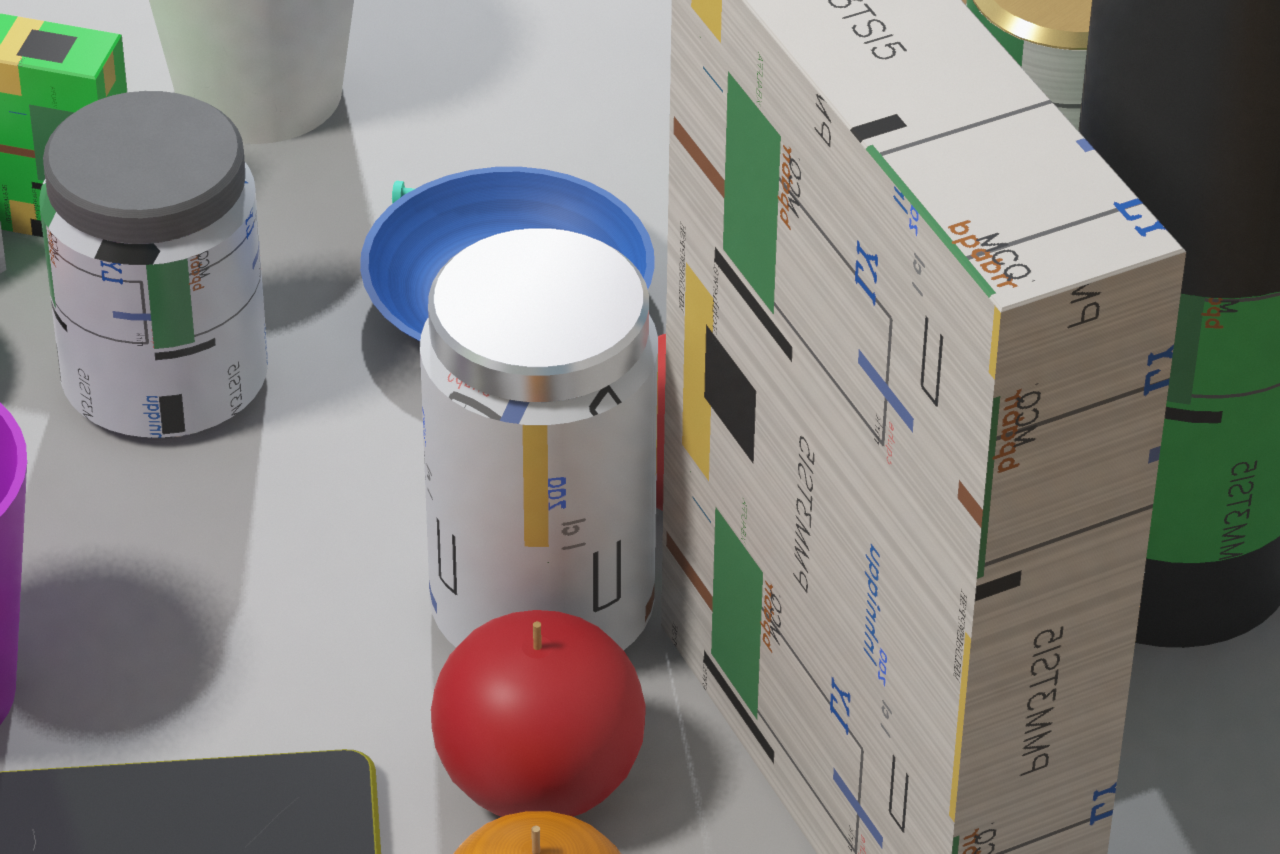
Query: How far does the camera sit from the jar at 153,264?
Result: 4.5 feet
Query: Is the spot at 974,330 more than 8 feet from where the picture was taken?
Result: No
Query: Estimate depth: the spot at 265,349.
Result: 4.8 feet
